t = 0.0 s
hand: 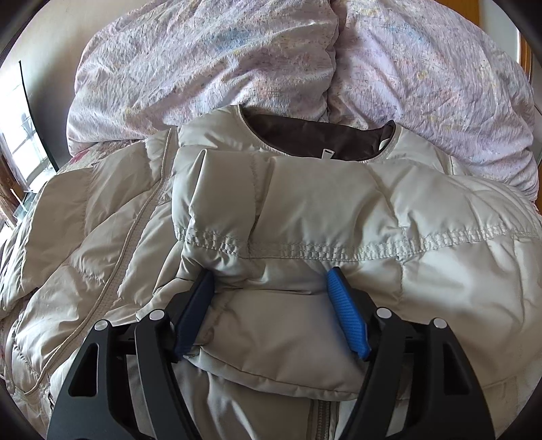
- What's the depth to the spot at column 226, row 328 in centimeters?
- 8.6 centimeters
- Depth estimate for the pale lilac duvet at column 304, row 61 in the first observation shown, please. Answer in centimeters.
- 21.2 centimeters
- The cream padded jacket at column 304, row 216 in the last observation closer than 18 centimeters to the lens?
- Yep
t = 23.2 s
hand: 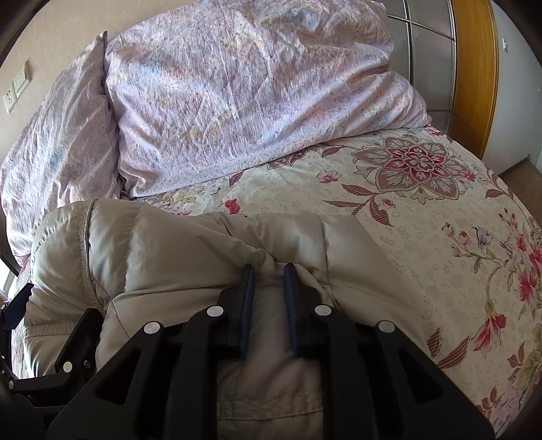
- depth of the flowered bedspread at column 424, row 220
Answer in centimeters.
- 16.6 centimeters
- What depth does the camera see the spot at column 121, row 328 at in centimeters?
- 7.8 centimeters
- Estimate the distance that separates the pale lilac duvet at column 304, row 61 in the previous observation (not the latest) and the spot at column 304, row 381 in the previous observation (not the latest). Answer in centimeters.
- 31.4 centimeters
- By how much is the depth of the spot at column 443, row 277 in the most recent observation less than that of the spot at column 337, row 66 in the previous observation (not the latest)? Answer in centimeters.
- 10.9 centimeters
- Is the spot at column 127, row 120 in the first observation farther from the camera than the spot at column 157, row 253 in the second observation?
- Yep
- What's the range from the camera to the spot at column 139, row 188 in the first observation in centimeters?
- 16.2 centimeters
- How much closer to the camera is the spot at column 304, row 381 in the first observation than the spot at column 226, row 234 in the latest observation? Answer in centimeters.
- 6.1 centimeters
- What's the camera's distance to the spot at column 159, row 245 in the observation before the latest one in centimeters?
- 12.0 centimeters
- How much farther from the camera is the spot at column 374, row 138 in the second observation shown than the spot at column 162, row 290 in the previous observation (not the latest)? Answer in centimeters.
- 19.7 centimeters
